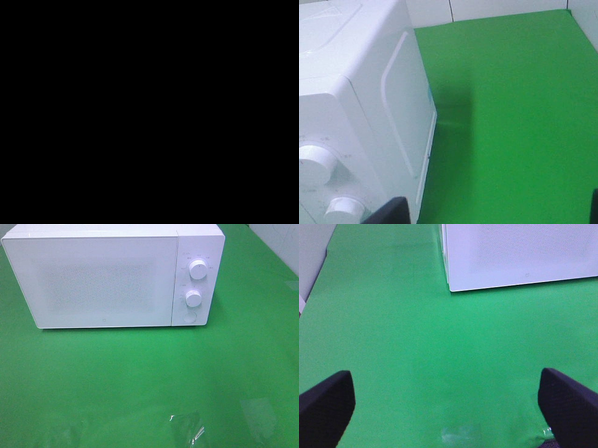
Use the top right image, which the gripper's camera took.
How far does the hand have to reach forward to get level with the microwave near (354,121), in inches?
around 6.3 inches
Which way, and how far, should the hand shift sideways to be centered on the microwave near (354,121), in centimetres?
left: 12.1 centimetres
